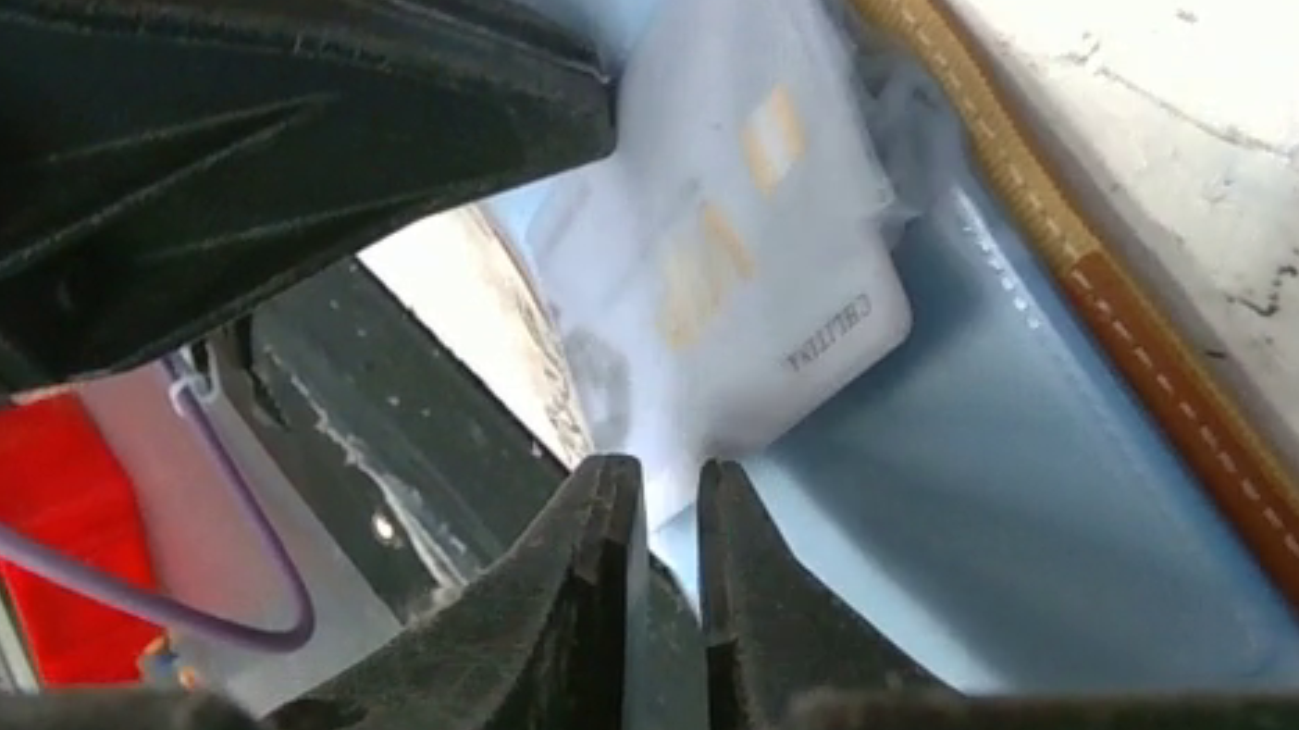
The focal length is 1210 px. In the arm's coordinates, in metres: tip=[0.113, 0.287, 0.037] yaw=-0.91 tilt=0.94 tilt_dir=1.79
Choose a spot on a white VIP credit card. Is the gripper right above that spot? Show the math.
White VIP credit card: at (717, 281)
Going straight down, the gripper lands at: (816, 410)
Gap right in the picture: about -0.004 m
Gap up in the picture: about 0.022 m
Picture right, in the arm's axes = (cos(yaw), sin(yaw)) = (cos(-0.91), sin(-0.91)) = (0.614, -0.790)
Picture up, in the arm's axes = (-sin(yaw), cos(yaw)) = (0.790, 0.614)
Move = gap right * picture right + gap up * picture up = -0.004 * (0.614, -0.790) + 0.022 * (0.790, 0.614) = (0.015, 0.017) m
Goal = tip + move = (0.113, 0.287) + (0.015, 0.017) = (0.128, 0.304) m
Length of the move = sqrt(0.015^2 + 0.017^2) = 0.023 m
Lined up (within 0.02 m)? 0.023 >= 0.02, so no
